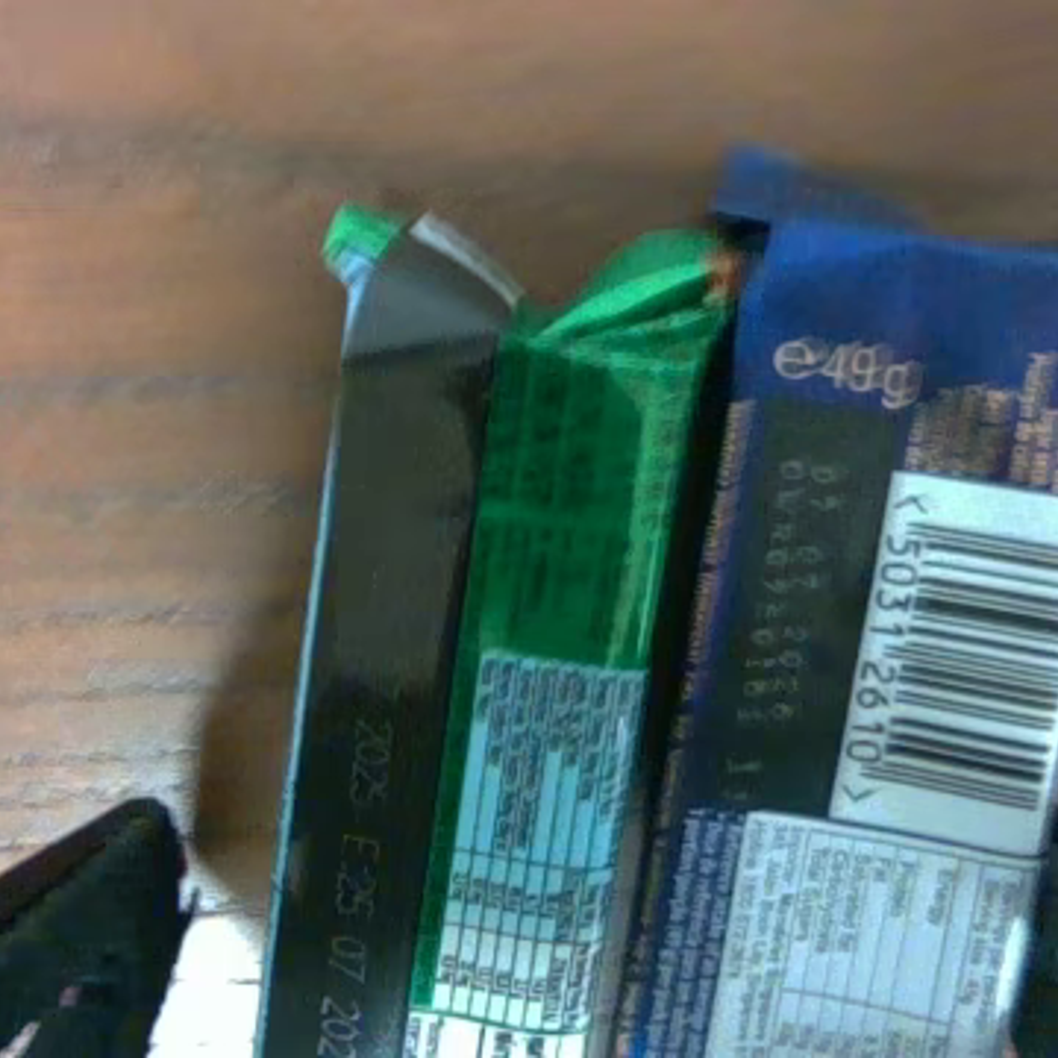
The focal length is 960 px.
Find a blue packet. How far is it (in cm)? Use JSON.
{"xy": [938, 354], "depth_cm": 6.7}
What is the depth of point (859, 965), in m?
0.074
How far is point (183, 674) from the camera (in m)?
0.097
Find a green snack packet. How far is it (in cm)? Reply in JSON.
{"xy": [606, 357], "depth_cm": 7.0}
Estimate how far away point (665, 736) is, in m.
0.073
